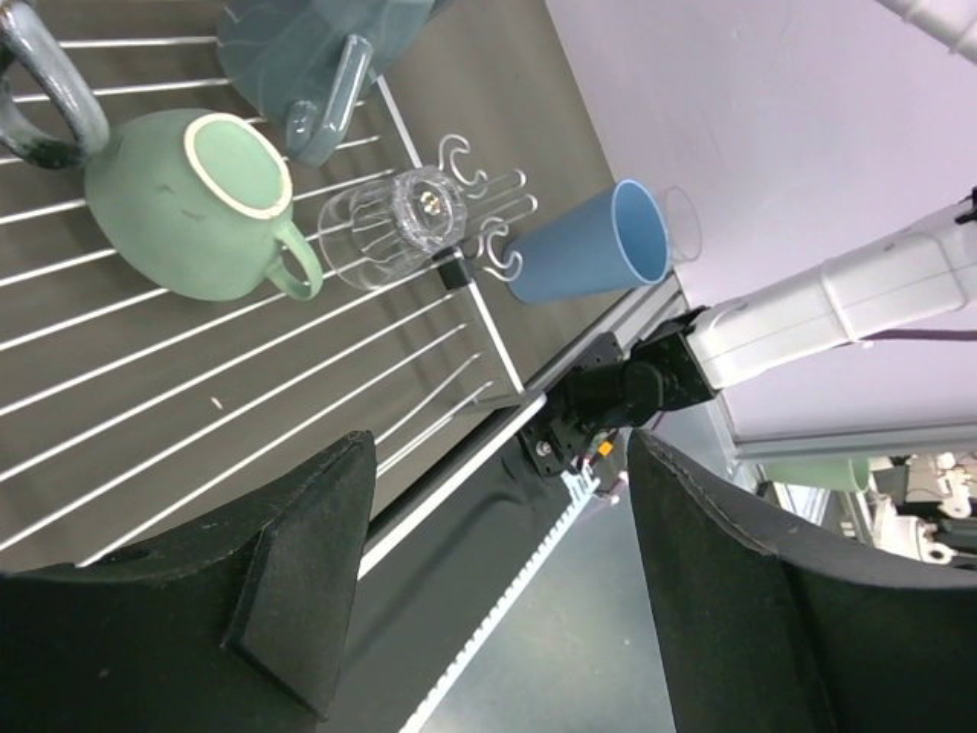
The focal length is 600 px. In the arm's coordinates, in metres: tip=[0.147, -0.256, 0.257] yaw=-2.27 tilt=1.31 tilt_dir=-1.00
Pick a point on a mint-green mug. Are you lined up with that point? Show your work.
Mint-green mug: at (188, 190)
Going straight down, the gripper lands at: (162, 498)
Gap right in the picture ~ -0.042 m (measured parallel to the ground, though from here the point appears right of the landing spot)
Gap up in the picture ~ 0.119 m
Picture right, in the arm's axes = (cos(yaw), sin(yaw)) = (cos(-2.27), sin(-2.27)) = (-0.644, -0.765)
Picture up, in the arm's axes = (-sin(yaw), cos(yaw)) = (0.765, -0.644)
Move = gap right * picture right + gap up * picture up = -0.042 * (-0.644, -0.765) + 0.119 * (0.765, -0.644) = (0.118, -0.045) m
New position = tip + move = (0.147, -0.256) + (0.118, -0.045) = (0.265, -0.301) m
Length of the move = sqrt(0.118**2 + (-0.045)**2) = 0.126 m
Lined up (within 0.02 m)? 0.126 >= 0.02, so no
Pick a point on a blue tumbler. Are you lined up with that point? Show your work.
Blue tumbler: at (605, 245)
Going straight down, the gripper lands at: (162, 498)
Gap right in the picture ~ 0.247 m
Gap up in the picture ~ 0.202 m
Picture right, in the arm's axes = (cos(yaw), sin(yaw)) = (cos(-2.27), sin(-2.27)) = (-0.644, -0.765)
Picture up, in the arm's axes = (-sin(yaw), cos(yaw)) = (0.765, -0.644)
Move = gap right * picture right + gap up * picture up = 0.247 * (-0.644, -0.765) + 0.202 * (0.765, -0.644) = (-0.005, -0.319) m
New position = tip + move = (0.147, -0.256) + (-0.005, -0.319) = (0.142, -0.575) m
Length of the move = sqrt((-0.005)**2 + (-0.319)**2) = 0.319 m
Lined up (within 0.02 m)? 0.319 >= 0.02, so no
